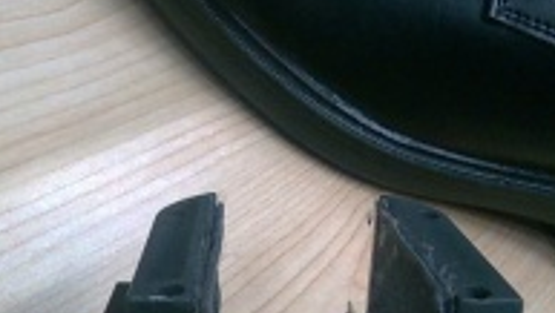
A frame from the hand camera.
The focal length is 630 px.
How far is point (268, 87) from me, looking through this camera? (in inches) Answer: 7.2 in
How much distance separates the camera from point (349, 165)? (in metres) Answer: 0.189 m
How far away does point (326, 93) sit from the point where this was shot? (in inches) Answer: 7.2 in
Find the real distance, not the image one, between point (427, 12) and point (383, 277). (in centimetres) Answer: 9.8 cm
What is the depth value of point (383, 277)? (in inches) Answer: 3.9 in
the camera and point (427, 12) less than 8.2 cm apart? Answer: Nope
